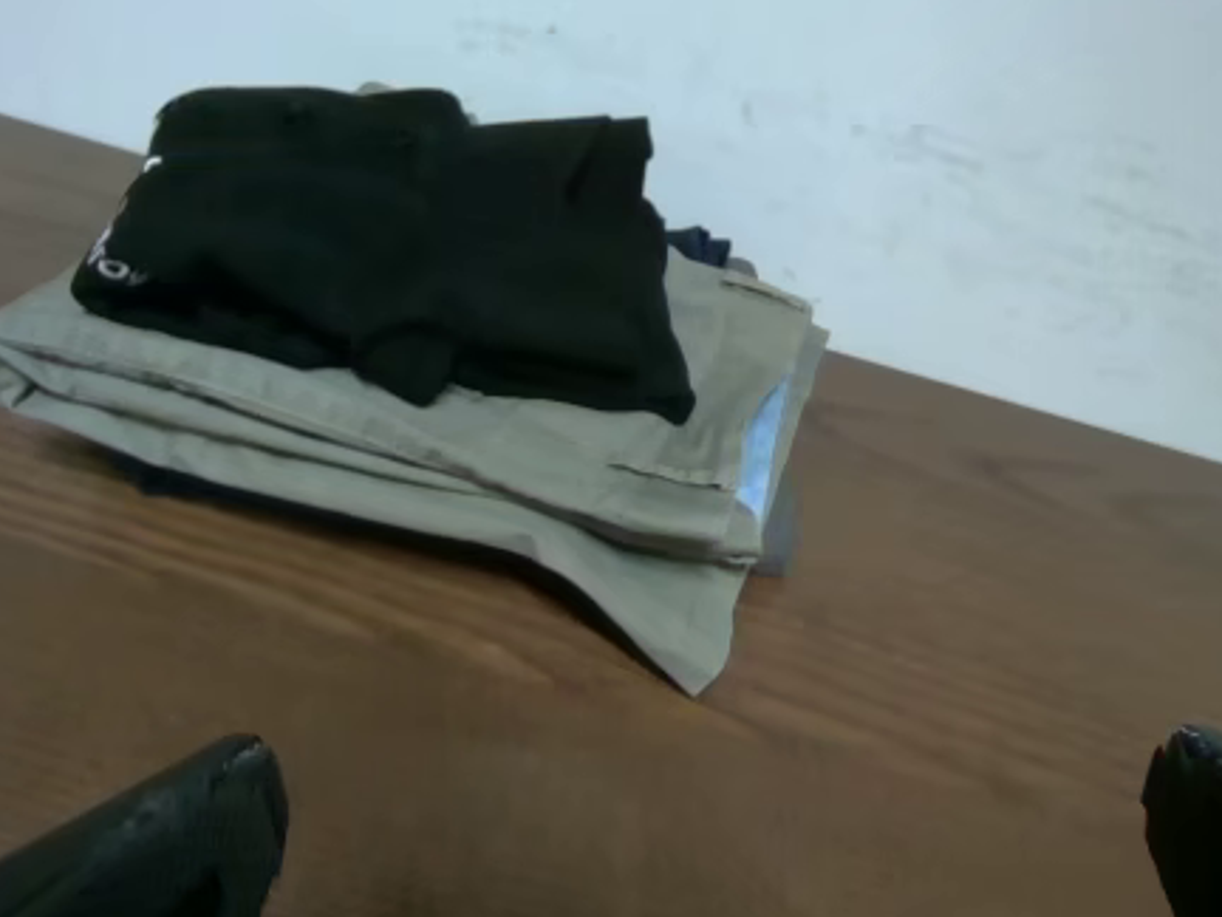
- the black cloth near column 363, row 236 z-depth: 32.2 centimeters.
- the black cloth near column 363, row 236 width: 20.1 centimeters.
